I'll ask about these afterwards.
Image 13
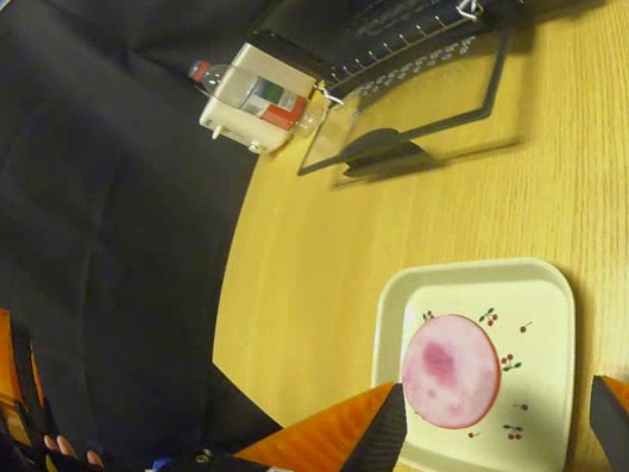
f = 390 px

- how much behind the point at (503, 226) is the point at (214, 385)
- 73.1cm
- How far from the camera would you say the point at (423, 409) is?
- 20.8cm
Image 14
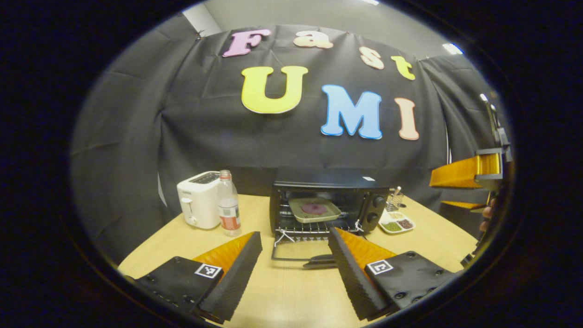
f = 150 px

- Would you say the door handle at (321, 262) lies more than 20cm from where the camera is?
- Yes
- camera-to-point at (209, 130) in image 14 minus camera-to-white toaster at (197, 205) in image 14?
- 28.8cm
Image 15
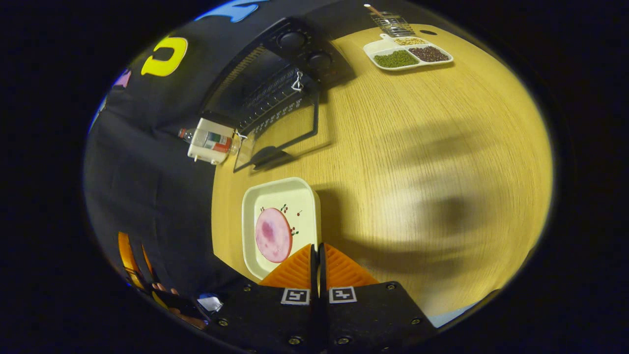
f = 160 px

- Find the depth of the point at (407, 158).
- 14.7cm
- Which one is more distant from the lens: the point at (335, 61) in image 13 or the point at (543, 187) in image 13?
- The point at (335, 61) in image 13
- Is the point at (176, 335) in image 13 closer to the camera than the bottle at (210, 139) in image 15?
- No
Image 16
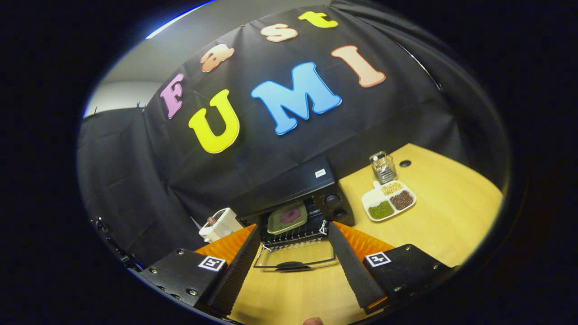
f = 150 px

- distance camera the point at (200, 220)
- 96.6cm
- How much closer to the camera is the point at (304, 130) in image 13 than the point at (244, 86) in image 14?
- 9.0cm
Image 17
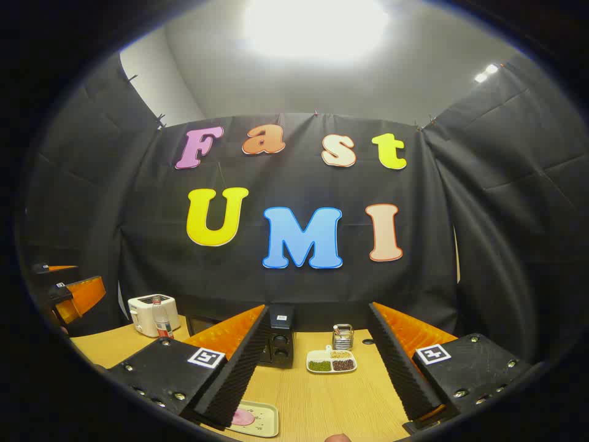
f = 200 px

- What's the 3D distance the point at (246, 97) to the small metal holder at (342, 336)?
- 270.7cm
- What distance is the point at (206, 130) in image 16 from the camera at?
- 69.9cm
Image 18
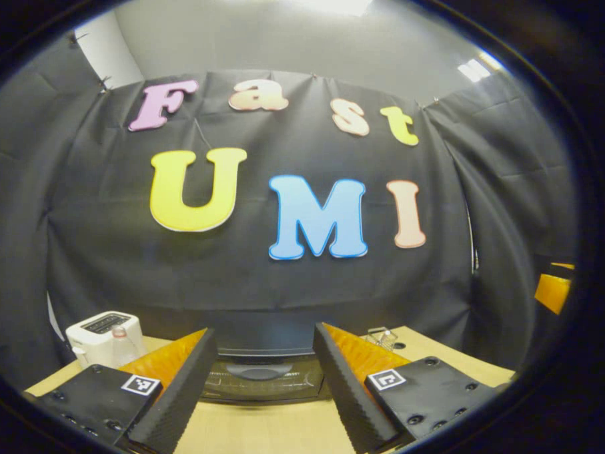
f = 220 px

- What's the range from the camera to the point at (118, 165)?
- 58.3cm
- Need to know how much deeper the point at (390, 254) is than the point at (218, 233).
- 16.6cm
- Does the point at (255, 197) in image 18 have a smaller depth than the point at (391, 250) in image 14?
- No
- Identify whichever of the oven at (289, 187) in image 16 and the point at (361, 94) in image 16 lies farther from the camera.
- The point at (361, 94) in image 16
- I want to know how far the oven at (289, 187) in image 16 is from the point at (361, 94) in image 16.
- 59.2cm
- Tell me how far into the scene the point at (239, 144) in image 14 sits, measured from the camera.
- 68.2cm
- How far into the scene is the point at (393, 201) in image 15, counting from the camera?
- 14.9cm
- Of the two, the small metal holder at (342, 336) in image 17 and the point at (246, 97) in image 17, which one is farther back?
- The point at (246, 97) in image 17
